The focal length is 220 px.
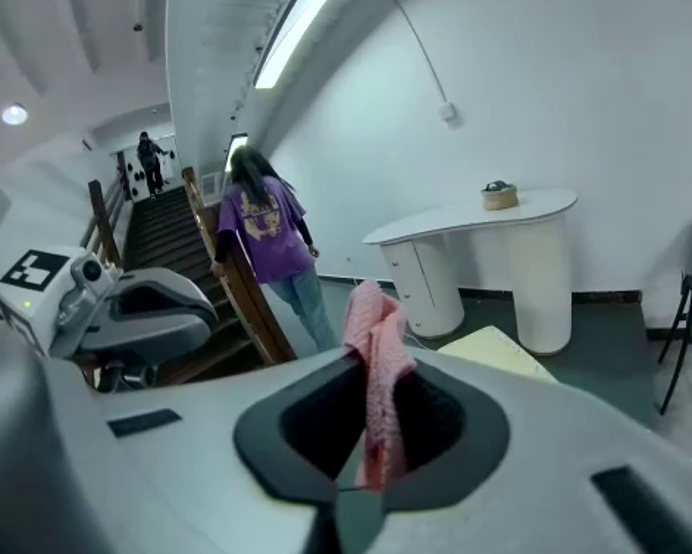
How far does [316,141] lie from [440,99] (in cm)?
157.2

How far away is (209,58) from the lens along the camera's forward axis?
3.943 ft

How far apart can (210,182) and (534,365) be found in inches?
205.56

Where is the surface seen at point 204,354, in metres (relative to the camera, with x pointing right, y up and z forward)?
(-1.181, -0.681, 1.724)

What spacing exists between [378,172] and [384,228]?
2.010 ft

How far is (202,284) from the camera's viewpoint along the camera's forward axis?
2.294 m

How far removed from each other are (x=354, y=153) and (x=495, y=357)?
194.0 centimetres

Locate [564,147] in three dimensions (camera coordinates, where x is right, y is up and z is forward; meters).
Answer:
(1.098, 0.606, 0.660)

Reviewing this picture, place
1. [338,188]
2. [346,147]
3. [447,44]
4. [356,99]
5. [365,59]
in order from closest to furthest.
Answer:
[447,44]
[365,59]
[356,99]
[346,147]
[338,188]

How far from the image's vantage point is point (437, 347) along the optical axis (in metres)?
1.349

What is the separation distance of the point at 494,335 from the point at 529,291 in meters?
0.352

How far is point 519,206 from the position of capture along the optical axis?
0.743m

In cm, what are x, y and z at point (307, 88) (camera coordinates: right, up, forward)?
(-48.3, 202.2, 187.6)

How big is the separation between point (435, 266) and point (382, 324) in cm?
124.3

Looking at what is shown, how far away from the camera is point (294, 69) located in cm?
180.1

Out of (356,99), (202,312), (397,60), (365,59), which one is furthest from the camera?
(356,99)

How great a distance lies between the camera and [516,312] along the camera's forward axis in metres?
0.961

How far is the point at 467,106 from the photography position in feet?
3.049

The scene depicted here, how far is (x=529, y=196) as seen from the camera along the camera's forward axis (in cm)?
81.2

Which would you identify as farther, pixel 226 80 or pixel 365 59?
pixel 226 80

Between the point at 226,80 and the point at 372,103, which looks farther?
the point at 226,80

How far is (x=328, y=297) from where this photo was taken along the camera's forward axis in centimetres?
299.2

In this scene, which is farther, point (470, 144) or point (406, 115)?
point (406, 115)
